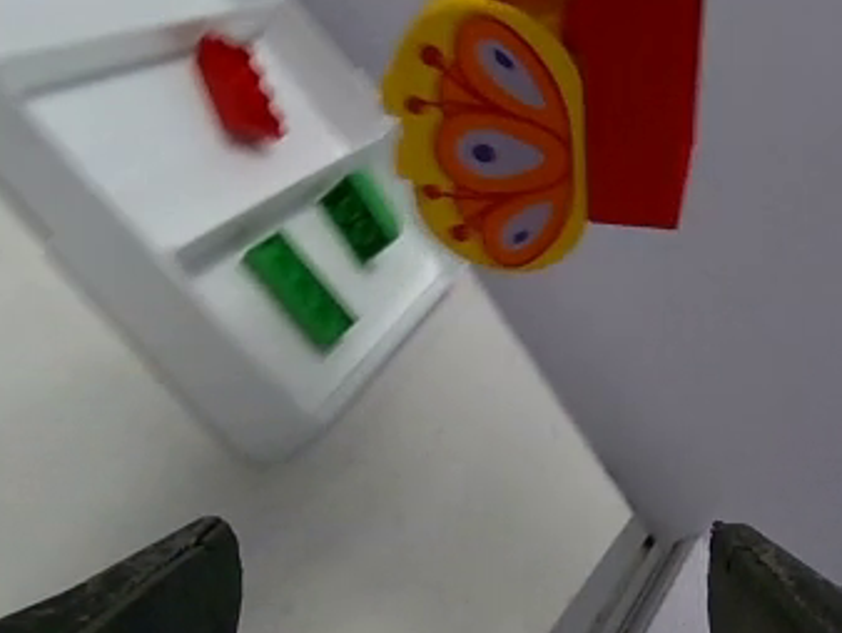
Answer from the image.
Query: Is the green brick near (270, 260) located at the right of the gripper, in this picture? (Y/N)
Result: N
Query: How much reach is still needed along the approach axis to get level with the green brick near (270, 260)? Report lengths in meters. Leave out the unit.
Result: 0.309
